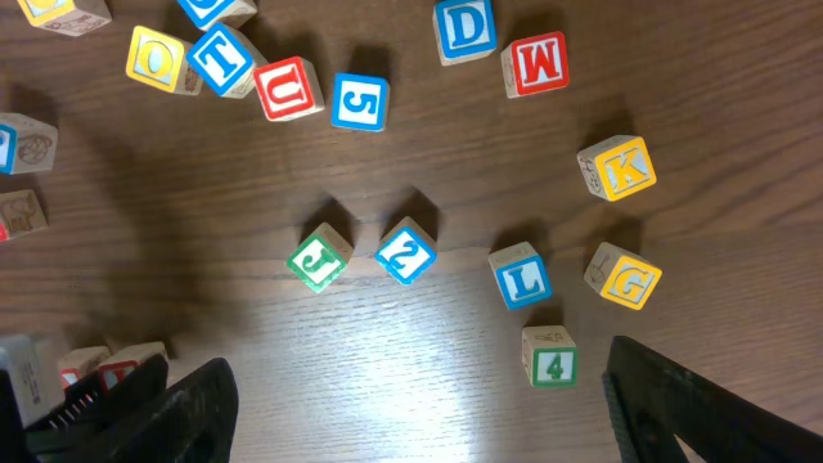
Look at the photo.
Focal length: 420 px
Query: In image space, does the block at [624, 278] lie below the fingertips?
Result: no
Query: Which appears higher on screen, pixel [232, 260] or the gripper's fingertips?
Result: pixel [232, 260]
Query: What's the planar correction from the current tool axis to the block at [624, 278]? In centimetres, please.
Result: right by 13.7 centimetres and down by 6.7 centimetres
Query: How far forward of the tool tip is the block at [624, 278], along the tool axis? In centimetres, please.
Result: 15.7 centimetres
